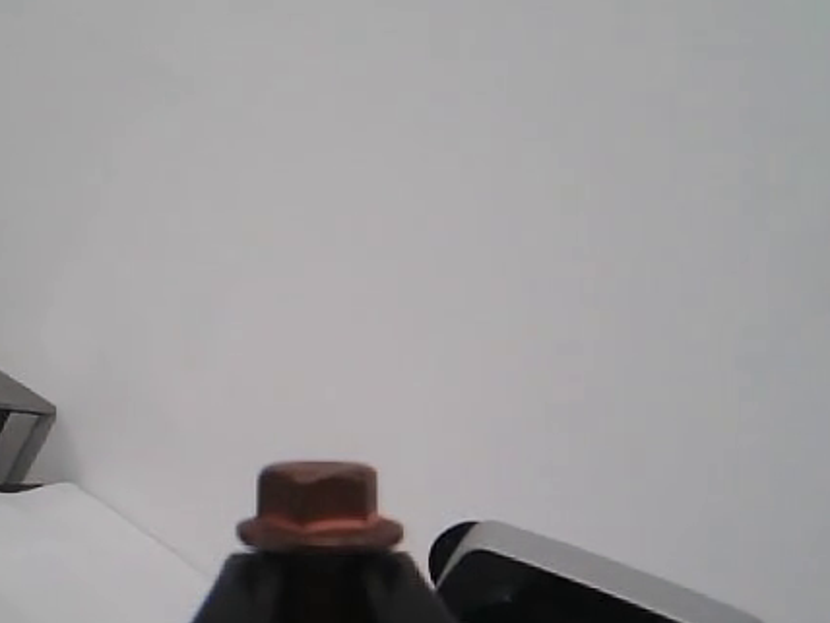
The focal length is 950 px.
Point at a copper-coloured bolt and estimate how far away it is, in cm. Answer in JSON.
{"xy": [315, 503], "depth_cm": 10.9}
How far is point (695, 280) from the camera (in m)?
0.715
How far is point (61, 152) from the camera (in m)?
0.919
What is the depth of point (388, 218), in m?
0.799
